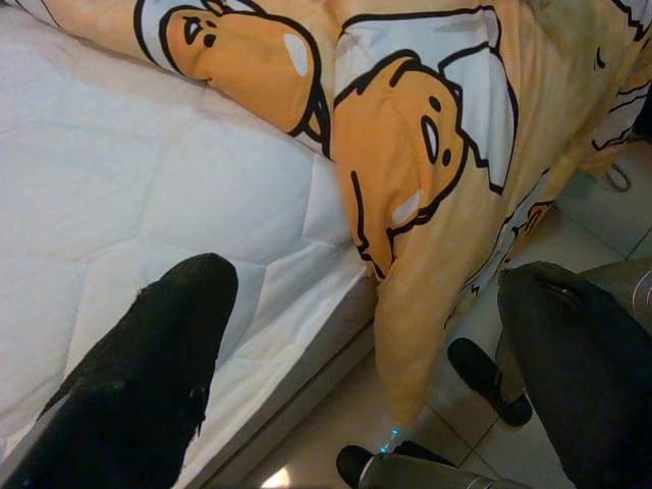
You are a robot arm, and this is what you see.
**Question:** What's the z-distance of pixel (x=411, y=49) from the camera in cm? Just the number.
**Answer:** 30.2

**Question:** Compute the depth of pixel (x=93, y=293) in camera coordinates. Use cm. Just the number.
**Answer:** 27.6

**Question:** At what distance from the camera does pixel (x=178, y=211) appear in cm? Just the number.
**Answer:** 29.7

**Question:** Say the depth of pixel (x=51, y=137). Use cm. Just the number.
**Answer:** 32.0

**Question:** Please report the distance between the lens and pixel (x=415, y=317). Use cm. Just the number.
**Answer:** 37.0

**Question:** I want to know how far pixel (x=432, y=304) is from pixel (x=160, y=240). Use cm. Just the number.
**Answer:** 22.7

